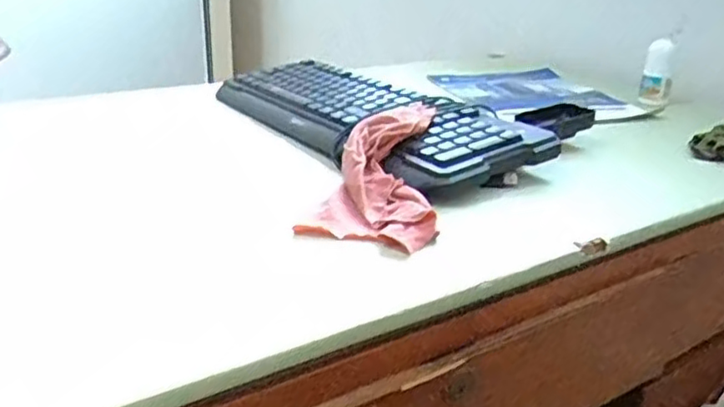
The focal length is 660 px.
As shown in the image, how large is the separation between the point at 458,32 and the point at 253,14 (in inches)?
27.84

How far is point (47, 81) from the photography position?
1.748 m

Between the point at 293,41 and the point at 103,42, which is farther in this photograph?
the point at 293,41

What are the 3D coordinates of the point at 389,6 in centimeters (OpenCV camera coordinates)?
(7.6, -53.6, 179.9)

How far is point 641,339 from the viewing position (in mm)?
629

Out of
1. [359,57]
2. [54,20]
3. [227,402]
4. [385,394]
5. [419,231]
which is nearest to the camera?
[227,402]

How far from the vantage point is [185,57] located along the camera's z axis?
6.084ft

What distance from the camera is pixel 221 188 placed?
0.632 metres

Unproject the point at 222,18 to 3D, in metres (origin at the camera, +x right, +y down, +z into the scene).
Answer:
(-0.392, -0.519, 1.860)

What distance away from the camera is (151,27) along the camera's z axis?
1804 mm

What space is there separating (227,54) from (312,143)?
131.0 cm

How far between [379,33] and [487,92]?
1010 mm

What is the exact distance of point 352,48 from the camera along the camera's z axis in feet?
6.425

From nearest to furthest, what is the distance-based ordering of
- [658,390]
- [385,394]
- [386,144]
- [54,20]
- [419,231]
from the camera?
[385,394] < [419,231] < [386,144] < [658,390] < [54,20]

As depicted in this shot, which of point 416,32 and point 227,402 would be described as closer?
point 227,402

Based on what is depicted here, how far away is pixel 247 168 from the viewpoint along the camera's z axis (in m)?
0.633

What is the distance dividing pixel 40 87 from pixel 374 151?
4.878 ft

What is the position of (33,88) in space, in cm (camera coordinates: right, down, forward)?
(-86.1, -30.1, 173.8)

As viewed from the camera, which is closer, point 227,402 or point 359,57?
point 227,402

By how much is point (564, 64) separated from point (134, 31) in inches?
44.39

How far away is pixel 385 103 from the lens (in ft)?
2.338

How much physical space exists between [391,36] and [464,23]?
0.875 ft

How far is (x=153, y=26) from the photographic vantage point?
180.3 centimetres
